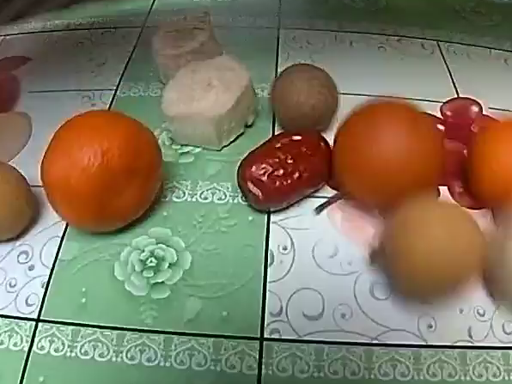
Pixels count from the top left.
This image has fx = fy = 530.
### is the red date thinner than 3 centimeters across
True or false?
true

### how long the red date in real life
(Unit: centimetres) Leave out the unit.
2.8

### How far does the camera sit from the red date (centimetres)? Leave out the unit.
14.0

